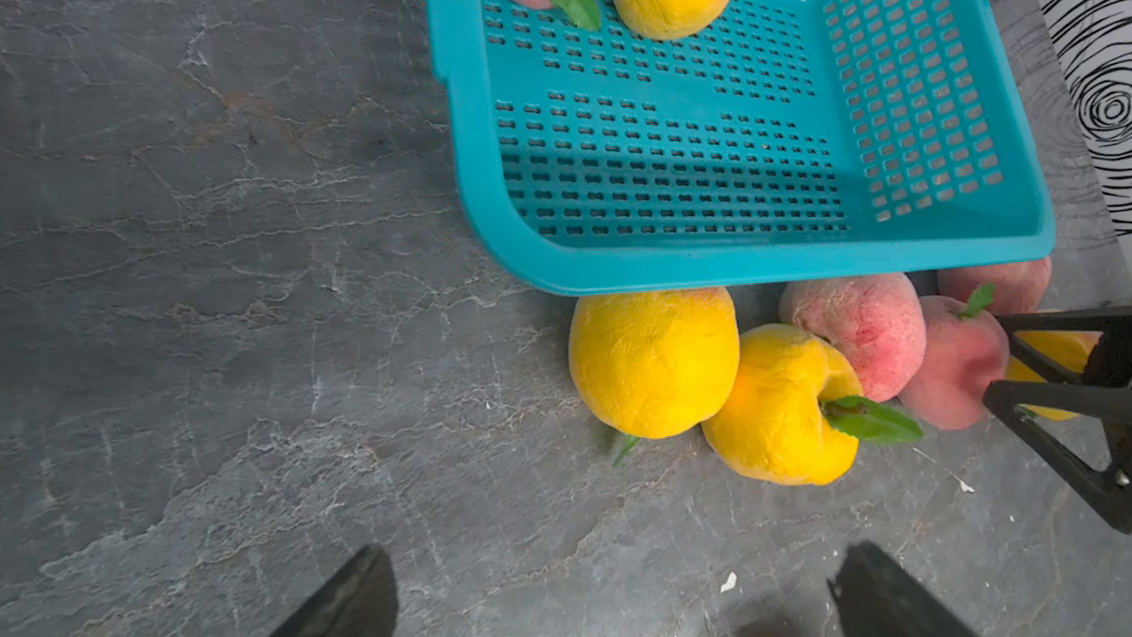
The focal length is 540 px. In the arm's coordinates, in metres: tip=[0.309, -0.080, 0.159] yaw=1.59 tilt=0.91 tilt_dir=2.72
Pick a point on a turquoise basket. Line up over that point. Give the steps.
Turquoise basket: pixel (806, 143)
Spot straight below the gripper: (437, 504)
Error right in the picture ≈ 0.237 m
Error up in the picture ≈ 0.217 m
Picture right, in the arm's axes = (cos(yaw), sin(yaw)) = (cos(1.59), sin(1.59)) = (-0.019, 1.000)
Picture up, in the arm's axes = (-sin(yaw), cos(yaw)) = (-1.000, -0.019)
Move = error right × picture right + error up × picture up = 0.237 × (-0.019, 1.000) + 0.217 × (-1.000, -0.019) = (-0.222, 0.233) m
Goal = tip + move = (0.309, -0.080) + (-0.222, 0.233) = (0.087, 0.153) m
Distance to move = √((-0.222)² + 0.233²) = 0.322 m
Lined up before the move (within 0.02 m)? 0.322 ≥ 0.02, so no
